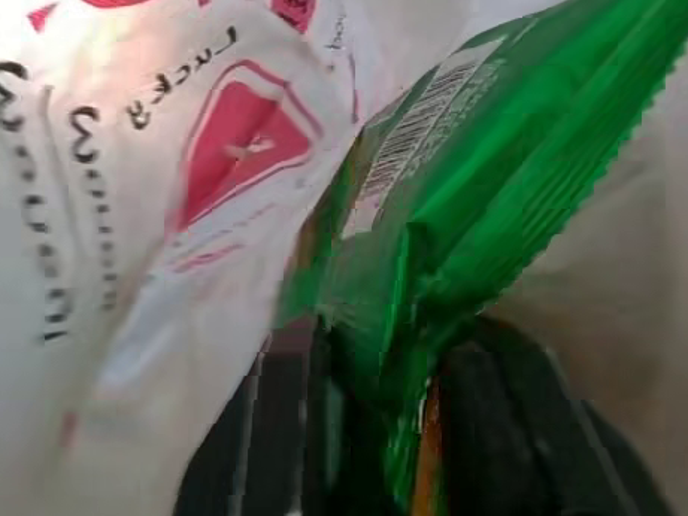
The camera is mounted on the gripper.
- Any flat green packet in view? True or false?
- true
